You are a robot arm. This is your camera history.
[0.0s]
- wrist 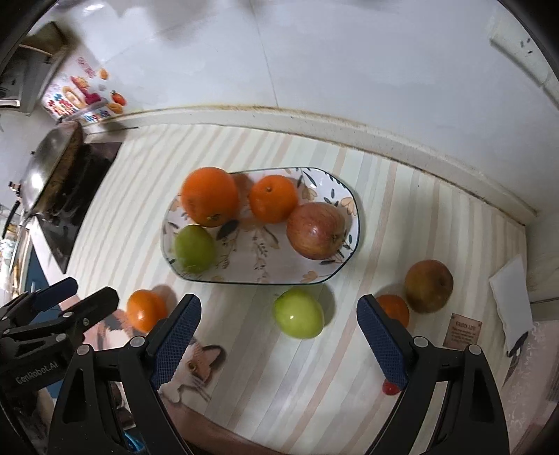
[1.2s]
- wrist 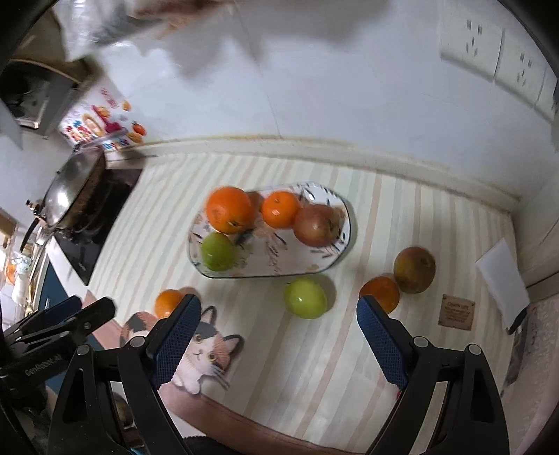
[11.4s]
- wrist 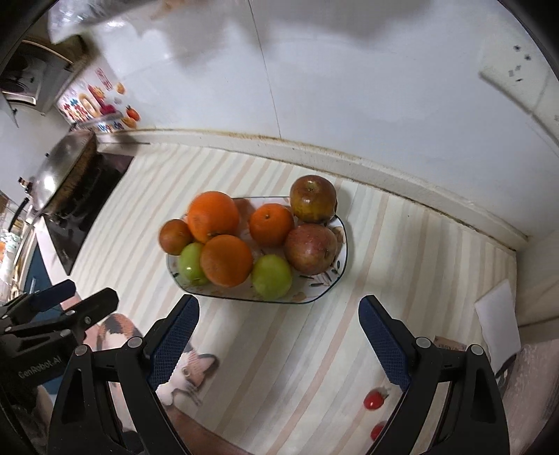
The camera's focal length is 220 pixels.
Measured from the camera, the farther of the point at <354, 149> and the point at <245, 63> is the point at <354, 149>.
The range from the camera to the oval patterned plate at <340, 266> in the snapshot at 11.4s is 0.271 metres.
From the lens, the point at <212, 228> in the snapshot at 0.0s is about 0.303 metres away.
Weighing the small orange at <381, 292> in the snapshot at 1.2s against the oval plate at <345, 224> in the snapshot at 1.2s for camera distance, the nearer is the small orange.
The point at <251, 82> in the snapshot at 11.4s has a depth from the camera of 0.261 metres.
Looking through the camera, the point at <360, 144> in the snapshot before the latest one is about 0.347 metres away.
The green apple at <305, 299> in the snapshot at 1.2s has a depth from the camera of 0.266 metres.
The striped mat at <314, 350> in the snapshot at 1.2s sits 0.273 metres from the camera.
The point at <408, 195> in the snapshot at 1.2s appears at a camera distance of 0.337 metres.
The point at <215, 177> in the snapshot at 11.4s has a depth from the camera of 0.405 metres.
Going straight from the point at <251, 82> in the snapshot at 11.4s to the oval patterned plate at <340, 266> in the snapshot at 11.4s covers 0.293 metres.
